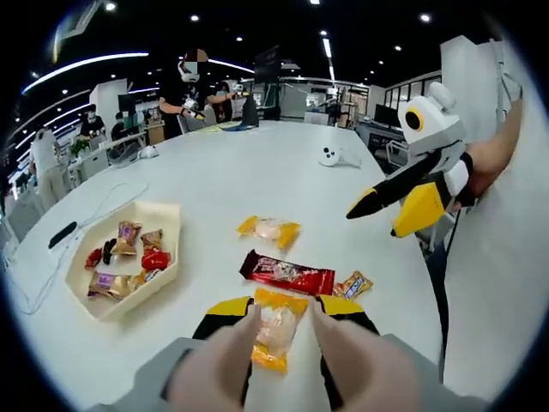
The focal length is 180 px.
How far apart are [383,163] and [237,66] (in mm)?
5108

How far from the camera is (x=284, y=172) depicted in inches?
16.88

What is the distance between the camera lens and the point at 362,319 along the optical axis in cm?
6.6

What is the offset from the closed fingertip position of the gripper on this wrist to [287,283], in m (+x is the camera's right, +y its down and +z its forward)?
(0.009, 0.018, 0.041)

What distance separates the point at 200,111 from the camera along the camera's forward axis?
1.273 m

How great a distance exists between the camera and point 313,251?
8.49 inches

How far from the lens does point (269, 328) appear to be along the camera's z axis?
120 mm

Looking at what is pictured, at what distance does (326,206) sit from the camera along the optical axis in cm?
30.3

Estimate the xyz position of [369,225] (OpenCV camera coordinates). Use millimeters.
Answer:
(138, 21, 261)

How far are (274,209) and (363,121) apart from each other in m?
3.334

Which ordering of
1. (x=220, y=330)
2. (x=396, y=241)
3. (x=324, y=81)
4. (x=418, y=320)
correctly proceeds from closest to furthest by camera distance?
(x=220, y=330), (x=418, y=320), (x=396, y=241), (x=324, y=81)

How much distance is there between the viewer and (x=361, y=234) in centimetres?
24.2

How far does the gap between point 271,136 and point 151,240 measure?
0.767 metres

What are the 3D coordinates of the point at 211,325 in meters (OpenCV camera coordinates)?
(-0.033, 0.054, 0.069)

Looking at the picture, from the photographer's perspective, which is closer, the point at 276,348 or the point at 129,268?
the point at 276,348

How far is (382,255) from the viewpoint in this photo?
0.206 metres

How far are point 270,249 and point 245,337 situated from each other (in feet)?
0.478

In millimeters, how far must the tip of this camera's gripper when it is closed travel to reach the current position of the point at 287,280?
46

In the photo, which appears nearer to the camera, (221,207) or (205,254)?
(205,254)

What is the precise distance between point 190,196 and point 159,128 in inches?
175.91

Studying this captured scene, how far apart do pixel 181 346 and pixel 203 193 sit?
317mm

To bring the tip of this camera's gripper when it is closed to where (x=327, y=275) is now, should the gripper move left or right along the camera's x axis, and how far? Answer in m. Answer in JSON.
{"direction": "right", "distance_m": 0.049}

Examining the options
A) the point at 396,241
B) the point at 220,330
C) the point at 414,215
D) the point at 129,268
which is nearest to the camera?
the point at 220,330

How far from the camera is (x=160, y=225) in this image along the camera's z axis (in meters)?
0.235

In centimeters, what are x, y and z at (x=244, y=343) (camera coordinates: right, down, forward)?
(-1.7, 6.3, 6.9)

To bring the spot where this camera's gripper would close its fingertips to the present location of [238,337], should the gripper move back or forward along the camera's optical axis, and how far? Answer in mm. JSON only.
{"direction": "back", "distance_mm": 60}

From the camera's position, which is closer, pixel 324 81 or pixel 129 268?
pixel 129 268
